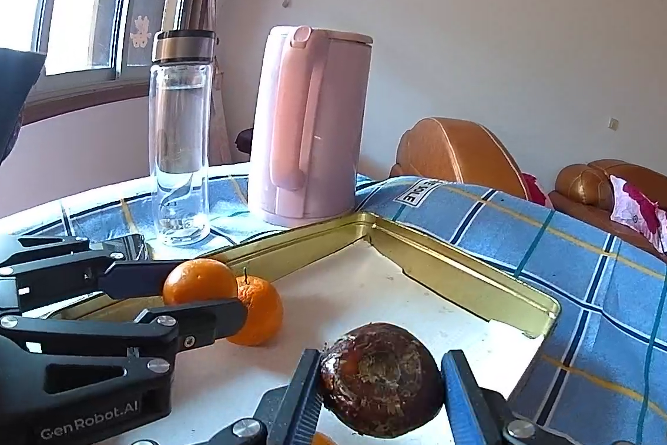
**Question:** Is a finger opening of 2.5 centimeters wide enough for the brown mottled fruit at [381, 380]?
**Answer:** no

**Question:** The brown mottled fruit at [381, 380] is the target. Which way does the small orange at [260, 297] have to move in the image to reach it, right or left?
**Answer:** right

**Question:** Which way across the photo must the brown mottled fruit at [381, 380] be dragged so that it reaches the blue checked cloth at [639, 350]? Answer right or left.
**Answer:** right

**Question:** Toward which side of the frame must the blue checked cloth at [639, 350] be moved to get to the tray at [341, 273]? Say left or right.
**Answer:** left

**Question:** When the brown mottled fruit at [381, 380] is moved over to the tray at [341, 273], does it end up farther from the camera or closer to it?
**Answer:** farther

